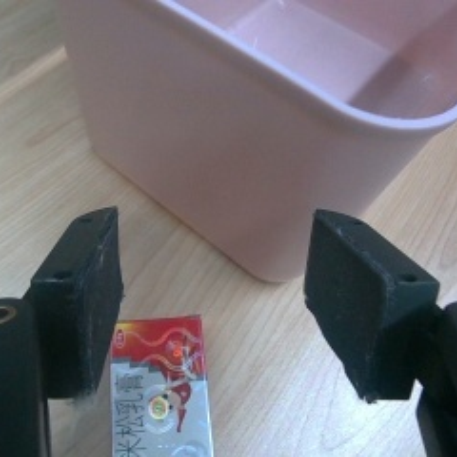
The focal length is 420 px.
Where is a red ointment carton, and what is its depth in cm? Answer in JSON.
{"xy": [160, 417], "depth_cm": 16.2}
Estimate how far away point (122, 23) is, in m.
0.135
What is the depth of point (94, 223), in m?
0.096
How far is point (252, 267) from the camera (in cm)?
20.4
